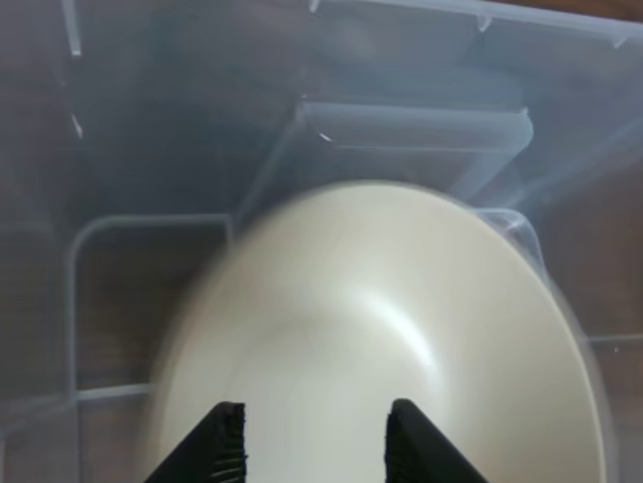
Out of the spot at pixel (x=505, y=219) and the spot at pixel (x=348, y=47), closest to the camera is the spot at pixel (x=348, y=47).
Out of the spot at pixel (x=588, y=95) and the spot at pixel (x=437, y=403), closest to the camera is the spot at pixel (x=588, y=95).
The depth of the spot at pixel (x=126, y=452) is 0.199 m.
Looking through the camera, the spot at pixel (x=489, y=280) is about 0.214 m away.
